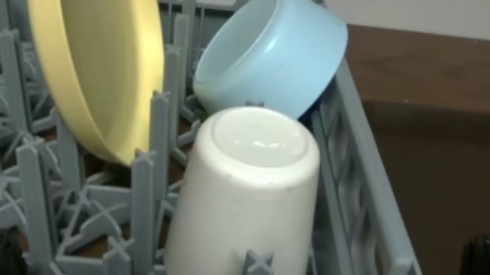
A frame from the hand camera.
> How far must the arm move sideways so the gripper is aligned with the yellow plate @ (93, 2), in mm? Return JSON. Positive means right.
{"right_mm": -97}
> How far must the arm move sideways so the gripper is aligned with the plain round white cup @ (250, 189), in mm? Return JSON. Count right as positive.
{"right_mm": 5}
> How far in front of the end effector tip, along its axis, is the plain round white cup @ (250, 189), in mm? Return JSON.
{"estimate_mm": 96}
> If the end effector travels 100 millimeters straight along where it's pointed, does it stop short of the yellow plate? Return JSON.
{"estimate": true}
